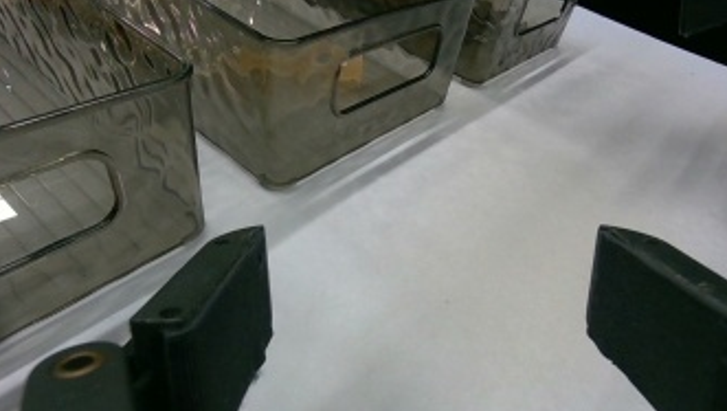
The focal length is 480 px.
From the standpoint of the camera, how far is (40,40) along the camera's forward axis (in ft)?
0.835

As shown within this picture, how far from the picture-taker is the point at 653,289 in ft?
0.254

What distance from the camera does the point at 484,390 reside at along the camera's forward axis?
173mm

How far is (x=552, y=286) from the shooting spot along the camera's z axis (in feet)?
0.706

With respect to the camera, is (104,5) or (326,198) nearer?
(104,5)

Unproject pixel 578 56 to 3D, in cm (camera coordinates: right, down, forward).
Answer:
(19.4, -13.4, 42.1)

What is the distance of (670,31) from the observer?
58.9 centimetres

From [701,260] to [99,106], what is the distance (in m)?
0.282

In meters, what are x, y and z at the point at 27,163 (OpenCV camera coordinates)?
(-0.091, -0.011, 0.135)

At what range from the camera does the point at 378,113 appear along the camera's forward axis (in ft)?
0.861

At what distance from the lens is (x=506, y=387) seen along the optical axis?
17.5 centimetres

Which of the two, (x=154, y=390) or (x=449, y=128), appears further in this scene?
(x=449, y=128)

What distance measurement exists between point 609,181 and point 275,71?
21.1 centimetres

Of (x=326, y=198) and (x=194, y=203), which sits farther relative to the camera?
(x=326, y=198)

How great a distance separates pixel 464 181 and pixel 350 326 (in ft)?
0.383

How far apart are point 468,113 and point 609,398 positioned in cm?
20.0

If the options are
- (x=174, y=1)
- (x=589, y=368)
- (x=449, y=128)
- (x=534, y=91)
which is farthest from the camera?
(x=534, y=91)

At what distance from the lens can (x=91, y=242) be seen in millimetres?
166

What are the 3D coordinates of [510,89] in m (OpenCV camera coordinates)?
(0.111, -0.087, 0.355)

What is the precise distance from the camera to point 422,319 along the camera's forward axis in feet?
0.633

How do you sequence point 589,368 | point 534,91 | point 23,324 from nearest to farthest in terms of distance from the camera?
1. point 23,324
2. point 589,368
3. point 534,91

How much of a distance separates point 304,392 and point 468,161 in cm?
16.8

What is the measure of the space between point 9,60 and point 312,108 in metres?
0.193
